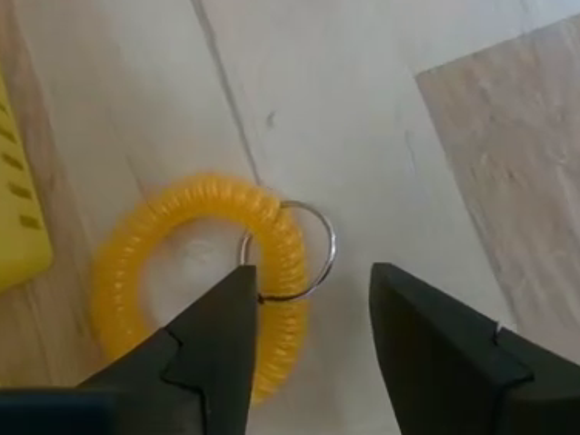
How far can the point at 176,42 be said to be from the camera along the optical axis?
4.85 inches

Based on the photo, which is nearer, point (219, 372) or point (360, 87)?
point (219, 372)

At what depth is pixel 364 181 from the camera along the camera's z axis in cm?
11.9

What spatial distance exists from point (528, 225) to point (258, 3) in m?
0.084

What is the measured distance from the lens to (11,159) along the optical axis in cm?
10.6

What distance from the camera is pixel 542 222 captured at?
0.116 m

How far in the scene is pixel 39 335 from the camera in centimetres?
12.0

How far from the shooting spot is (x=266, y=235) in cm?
11.6

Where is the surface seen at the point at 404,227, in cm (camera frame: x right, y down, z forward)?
(2.7, 0.2, 11.8)

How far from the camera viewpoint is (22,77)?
12.4 centimetres

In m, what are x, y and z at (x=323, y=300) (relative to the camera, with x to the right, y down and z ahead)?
(0.008, 0.019, 0.118)

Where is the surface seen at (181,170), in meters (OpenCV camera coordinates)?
(-0.027, -0.012, 0.121)

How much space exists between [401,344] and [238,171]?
0.056 meters

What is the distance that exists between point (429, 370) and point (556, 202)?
0.202ft

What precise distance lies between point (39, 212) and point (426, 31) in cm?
10.2

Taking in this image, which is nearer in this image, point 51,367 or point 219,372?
point 219,372

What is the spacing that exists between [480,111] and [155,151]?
0.079 m

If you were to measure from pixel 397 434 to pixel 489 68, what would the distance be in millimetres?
88

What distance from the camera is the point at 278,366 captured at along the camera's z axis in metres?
0.114

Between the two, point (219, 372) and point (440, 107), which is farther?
point (440, 107)

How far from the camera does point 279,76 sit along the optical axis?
122 millimetres
